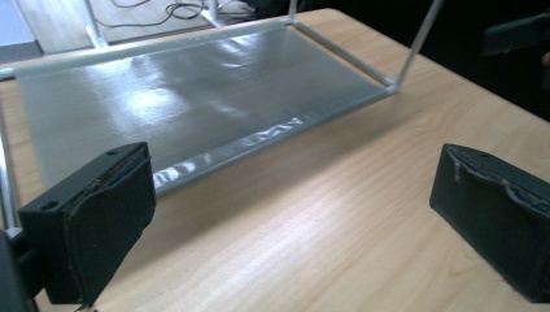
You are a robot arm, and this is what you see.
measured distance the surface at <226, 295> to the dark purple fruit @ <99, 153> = not found
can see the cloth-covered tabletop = no
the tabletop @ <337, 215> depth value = 27.0 centimetres
